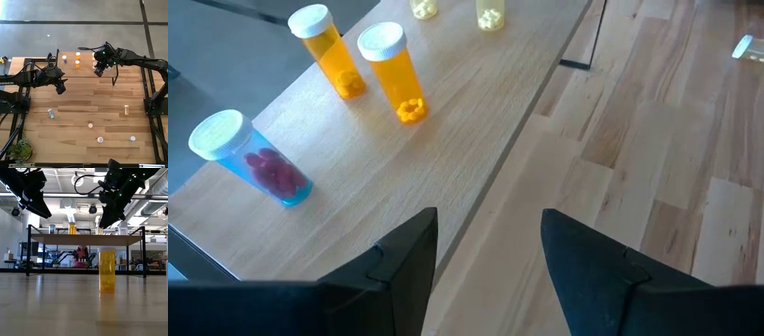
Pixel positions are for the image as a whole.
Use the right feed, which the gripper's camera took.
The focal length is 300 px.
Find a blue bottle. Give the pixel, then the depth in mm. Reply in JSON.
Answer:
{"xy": [251, 160], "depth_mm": 151}

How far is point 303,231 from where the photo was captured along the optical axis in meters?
0.178

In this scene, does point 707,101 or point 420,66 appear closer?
point 420,66

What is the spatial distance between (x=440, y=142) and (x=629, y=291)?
152 mm

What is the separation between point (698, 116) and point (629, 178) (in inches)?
4.82

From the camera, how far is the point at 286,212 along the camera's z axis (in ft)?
0.613

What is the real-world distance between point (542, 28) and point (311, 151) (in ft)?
0.660

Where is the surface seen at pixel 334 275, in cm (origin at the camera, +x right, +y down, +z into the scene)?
(-2.7, 2.1, 6.1)

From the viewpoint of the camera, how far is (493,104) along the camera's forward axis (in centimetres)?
20.9

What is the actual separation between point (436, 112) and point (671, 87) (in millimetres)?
327

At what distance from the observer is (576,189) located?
1.056ft

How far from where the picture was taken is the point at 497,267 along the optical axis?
11.51 inches

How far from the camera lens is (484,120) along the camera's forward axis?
20.2cm

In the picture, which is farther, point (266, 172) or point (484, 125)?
point (484, 125)

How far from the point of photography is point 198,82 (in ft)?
6.759

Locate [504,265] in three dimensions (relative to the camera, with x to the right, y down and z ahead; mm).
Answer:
(36, 92, 292)

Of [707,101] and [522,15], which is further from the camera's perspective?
[707,101]

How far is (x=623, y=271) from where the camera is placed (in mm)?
63
